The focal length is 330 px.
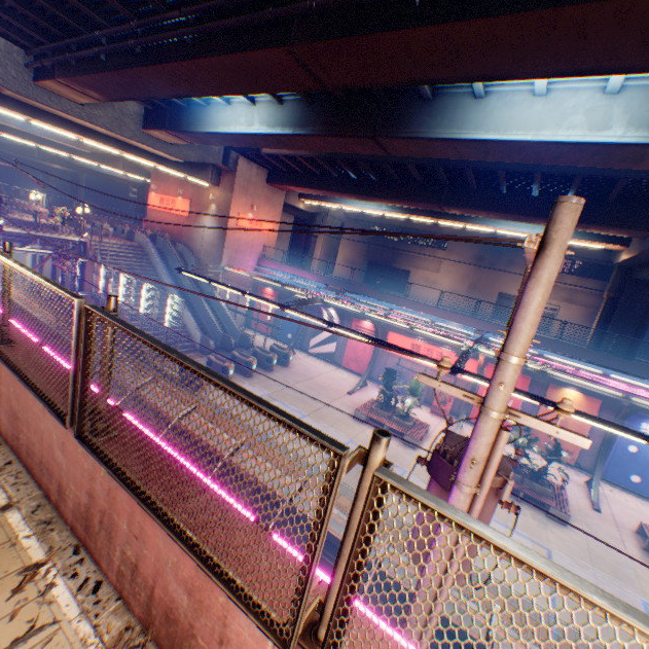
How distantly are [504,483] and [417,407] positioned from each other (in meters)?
20.8

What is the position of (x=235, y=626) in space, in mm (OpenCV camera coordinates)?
(-529, 1792, 1945)

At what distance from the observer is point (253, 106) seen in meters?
16.1

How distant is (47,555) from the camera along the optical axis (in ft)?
9.42

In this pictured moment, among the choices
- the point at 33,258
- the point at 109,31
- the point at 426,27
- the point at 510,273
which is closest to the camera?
the point at 426,27

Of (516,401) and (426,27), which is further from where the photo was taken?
(516,401)

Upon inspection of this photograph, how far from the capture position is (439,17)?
21.3 ft

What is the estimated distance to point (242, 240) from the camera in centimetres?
2996

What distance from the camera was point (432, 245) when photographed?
44.6 metres

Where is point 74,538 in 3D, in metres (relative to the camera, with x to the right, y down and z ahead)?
(-2.30, 1.97, 3.03)

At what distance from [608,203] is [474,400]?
2137 centimetres

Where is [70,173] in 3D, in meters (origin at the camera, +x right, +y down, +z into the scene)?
(-53.34, -31.73, 69.12)

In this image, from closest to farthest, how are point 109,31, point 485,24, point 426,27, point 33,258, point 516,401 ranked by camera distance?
1. point 485,24
2. point 426,27
3. point 109,31
4. point 516,401
5. point 33,258

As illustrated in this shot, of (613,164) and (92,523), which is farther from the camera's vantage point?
(613,164)

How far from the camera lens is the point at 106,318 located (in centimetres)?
238

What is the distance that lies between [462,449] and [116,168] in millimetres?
41579

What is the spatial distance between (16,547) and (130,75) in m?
15.8

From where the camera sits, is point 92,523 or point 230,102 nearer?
point 92,523

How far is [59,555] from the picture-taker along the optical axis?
288 centimetres

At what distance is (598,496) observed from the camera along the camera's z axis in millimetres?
17579

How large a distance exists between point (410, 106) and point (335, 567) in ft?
47.0

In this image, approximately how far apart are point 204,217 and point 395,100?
22.0 metres

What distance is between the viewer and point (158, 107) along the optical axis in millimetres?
19981
